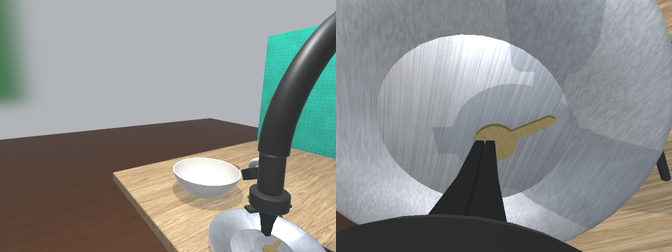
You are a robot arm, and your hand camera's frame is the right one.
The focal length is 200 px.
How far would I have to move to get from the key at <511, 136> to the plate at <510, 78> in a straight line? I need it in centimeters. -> 3.4
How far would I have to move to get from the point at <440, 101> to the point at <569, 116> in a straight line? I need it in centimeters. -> 7.3
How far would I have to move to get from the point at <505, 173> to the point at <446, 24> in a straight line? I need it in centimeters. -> 9.5
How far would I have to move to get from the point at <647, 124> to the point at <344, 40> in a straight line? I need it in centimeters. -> 14.7
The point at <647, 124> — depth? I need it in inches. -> 4.0
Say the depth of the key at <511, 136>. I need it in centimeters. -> 12.1
